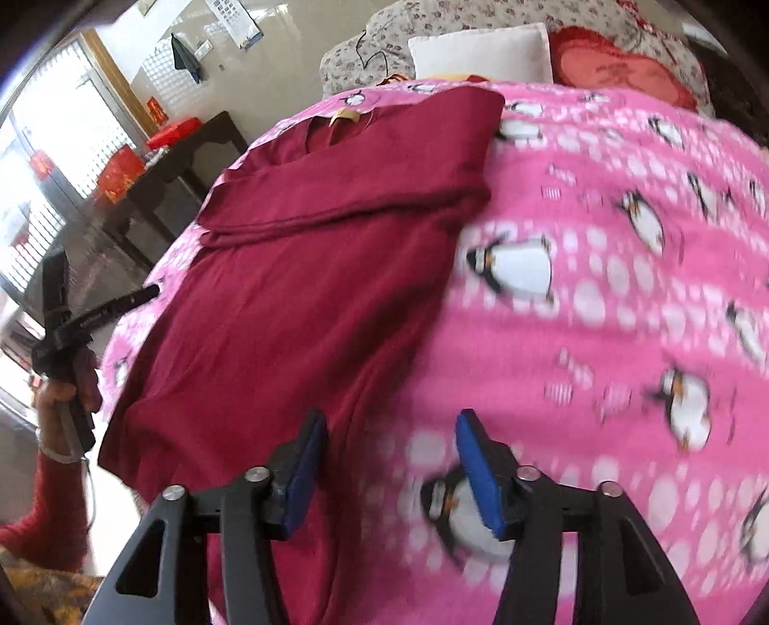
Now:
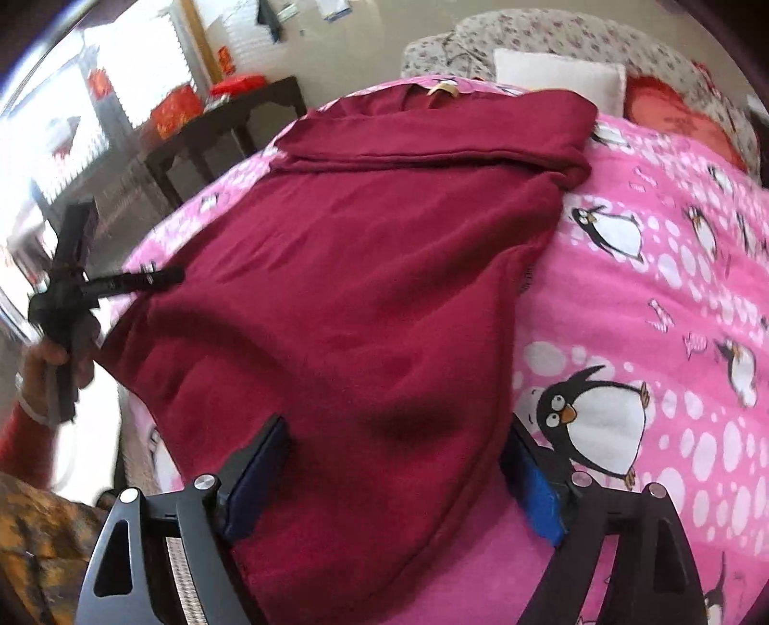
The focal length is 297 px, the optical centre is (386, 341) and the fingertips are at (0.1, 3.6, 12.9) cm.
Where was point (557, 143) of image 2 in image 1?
[447, 170]
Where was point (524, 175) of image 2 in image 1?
[413, 222]
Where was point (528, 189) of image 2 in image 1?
[415, 243]
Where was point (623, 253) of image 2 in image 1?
[529, 294]
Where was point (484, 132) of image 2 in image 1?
[374, 173]
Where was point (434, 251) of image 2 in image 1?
[330, 343]
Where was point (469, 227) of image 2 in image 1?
[357, 309]
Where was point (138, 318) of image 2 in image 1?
[124, 423]
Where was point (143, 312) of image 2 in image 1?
[126, 420]
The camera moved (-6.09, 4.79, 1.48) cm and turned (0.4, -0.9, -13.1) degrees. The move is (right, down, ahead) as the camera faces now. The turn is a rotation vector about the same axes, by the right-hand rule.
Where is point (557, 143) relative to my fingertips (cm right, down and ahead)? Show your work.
Same point in image 1: (447, 170)
Lens distortion: too large to triangulate
Depth by eye ≈ 16.0 cm
Right of the camera ≈ 13.0 cm
Down from the camera ≈ -15.1 cm
From the fingertips = (right, down, depth) − fingertips = (13.0, -15.1, 16.0) − (0.1, 3.6, 12.9) = (12.9, -18.7, 3.1) cm
If I closed now, would that point be between the fingertips? no
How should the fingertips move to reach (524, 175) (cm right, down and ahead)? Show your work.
Same point in image 1: (413, 222)
Lens distortion: too large to triangulate
Depth by eye ≈ 17.5 cm
Right of the camera ≈ 10.1 cm
Down from the camera ≈ -12.1 cm
From the fingertips = (right, down, depth) − fingertips = (10.1, -12.1, 17.5) − (0.1, 3.6, 12.9) = (10.0, -15.7, 4.6) cm
If I closed now, would that point be between the fingertips? no
